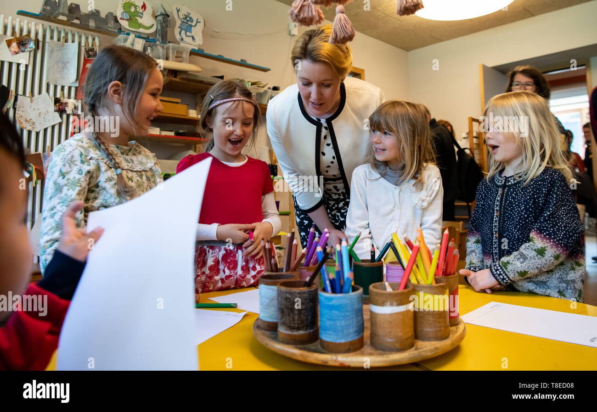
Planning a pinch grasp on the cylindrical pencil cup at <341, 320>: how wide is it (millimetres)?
It measures about 68 mm.
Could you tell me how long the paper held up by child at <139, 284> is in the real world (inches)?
Best guess, 11.6 in.
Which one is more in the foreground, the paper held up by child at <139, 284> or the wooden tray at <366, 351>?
That's the paper held up by child.
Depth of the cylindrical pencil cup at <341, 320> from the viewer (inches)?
It's roughly 30.4 in from the lens.
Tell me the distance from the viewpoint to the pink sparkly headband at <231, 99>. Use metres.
It's about 1.627 m away.
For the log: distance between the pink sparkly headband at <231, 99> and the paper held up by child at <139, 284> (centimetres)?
It comes to 107.0 cm.
